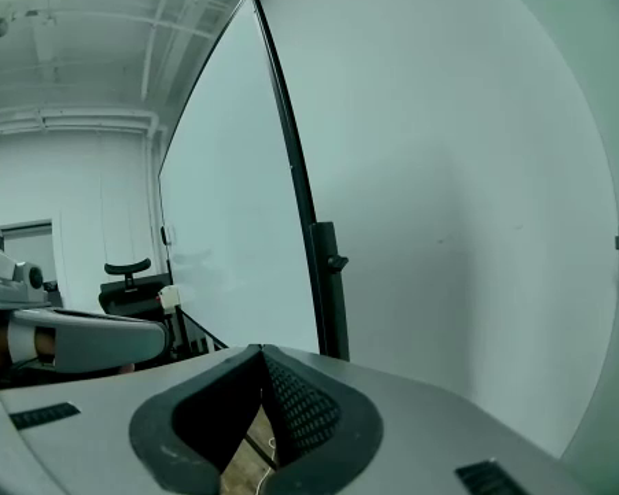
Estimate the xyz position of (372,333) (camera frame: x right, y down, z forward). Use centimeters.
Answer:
(25.6, 33.7, 80.1)

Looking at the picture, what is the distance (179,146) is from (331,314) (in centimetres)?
86.4

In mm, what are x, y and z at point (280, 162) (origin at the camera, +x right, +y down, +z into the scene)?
(-42, -135, 311)

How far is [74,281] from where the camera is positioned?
4.448 feet

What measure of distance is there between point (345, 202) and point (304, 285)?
57.3cm

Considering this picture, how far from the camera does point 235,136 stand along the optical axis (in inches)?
15.28

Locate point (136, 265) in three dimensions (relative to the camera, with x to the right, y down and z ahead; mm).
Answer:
(-1252, 144, 1183)

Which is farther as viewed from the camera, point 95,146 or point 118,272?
point 95,146

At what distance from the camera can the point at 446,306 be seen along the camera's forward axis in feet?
2.003

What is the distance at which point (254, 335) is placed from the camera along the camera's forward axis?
0.445 meters

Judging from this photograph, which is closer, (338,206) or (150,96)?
(338,206)

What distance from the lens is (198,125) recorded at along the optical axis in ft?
1.723

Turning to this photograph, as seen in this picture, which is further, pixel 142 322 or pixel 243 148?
pixel 243 148

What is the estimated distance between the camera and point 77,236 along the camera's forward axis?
4.670 ft

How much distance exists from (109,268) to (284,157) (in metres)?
1.622

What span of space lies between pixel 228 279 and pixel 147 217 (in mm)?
2401

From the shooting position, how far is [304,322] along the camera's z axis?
32.9 cm

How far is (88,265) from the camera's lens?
149.5cm

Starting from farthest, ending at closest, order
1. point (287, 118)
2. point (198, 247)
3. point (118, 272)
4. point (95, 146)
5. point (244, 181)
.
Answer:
point (95, 146)
point (118, 272)
point (198, 247)
point (244, 181)
point (287, 118)

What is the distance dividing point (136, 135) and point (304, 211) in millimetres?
3205

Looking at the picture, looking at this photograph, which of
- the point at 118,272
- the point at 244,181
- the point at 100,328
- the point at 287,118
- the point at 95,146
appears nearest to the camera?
the point at 100,328

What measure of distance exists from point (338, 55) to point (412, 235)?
0.774 m

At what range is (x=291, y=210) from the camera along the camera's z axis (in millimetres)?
313
